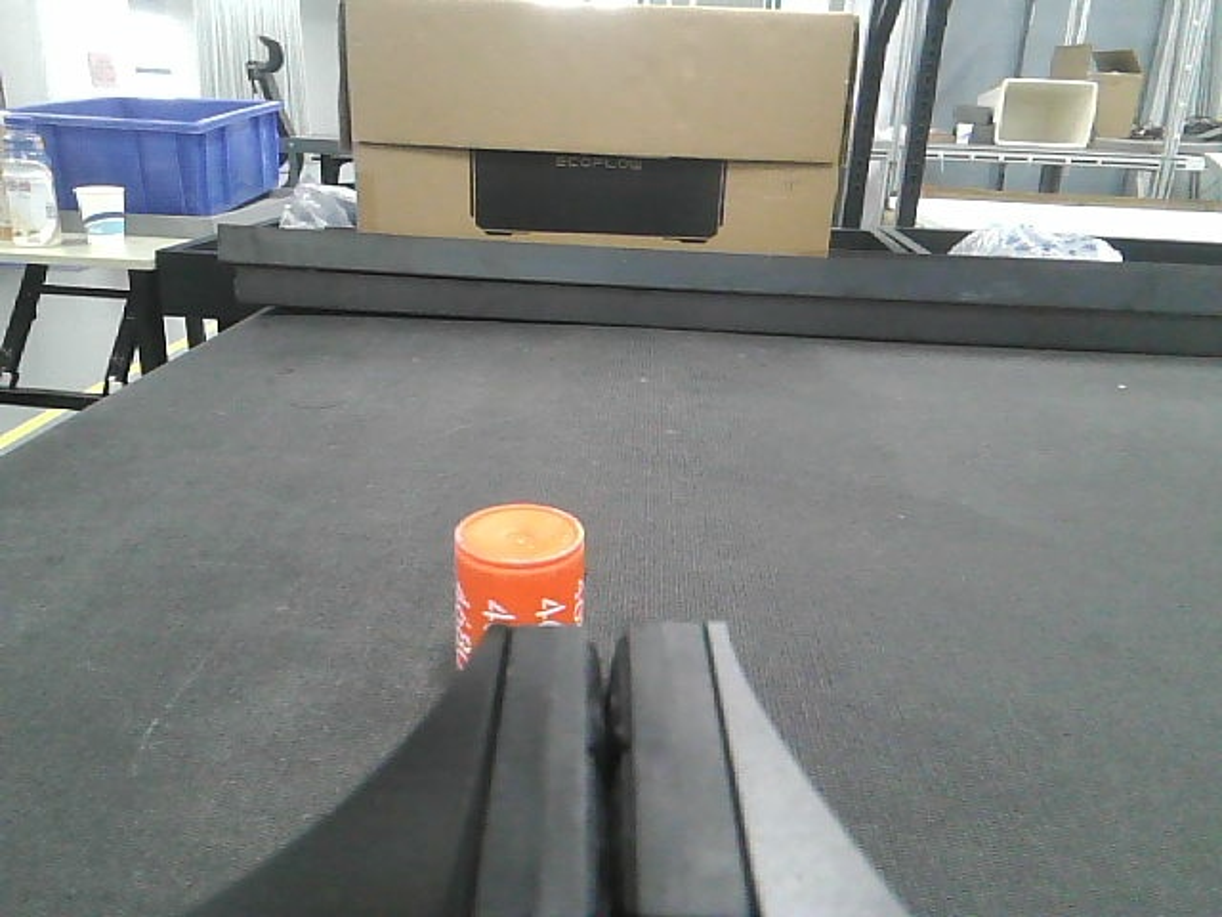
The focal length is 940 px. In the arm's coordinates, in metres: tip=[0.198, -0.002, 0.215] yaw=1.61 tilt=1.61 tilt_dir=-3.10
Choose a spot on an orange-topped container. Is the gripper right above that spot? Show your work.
Orange-topped container: pixel (520, 553)
Where the gripper would land: below the image
Gap right in the image: about -0.025 m
Gap up in the image: about 0.184 m
Image right, in the arm's axes = (cos(yaw), sin(yaw)) = (cos(1.61), sin(1.61)) = (-0.039, 0.999)
Image up, in the arm's axes = (-sin(yaw), cos(yaw)) = (-0.999, -0.039)
Move = gap right * image right + gap up * image up = -0.025 * (-0.039, 0.999) + 0.184 * (-0.999, -0.039) = (-0.183, -0.032) m
New position = tip + move = (0.198, -0.002) + (-0.183, -0.032) = (0.015, -0.034) m
Length of the move = sqrt((-0.183)^2 + (-0.032)^2) = 0.186 m
Lined up (within 0.02 m)? 0.186 >= 0.02, so no
